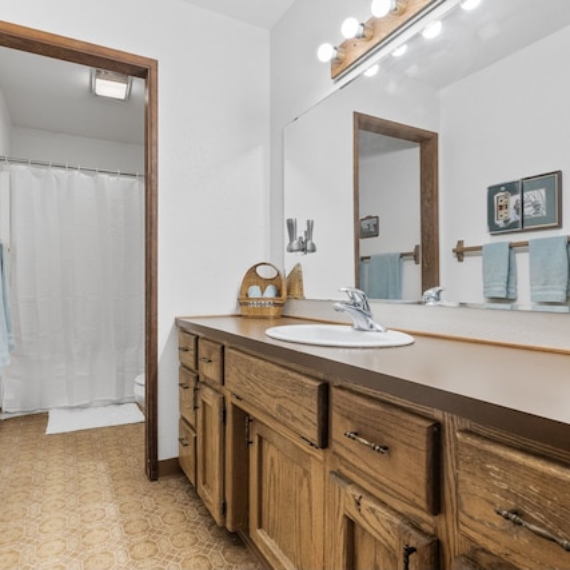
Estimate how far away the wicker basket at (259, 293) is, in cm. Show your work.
Opposite edges: (263, 261), (263, 318)
Actual span ~ 30.1 cm
Apparent span = 318 - 261 = 57 px
Focal length ~ 400 px
Depth = focal length * actual span / apparent span = 400 * 30.1 / 57 = 211.2 cm
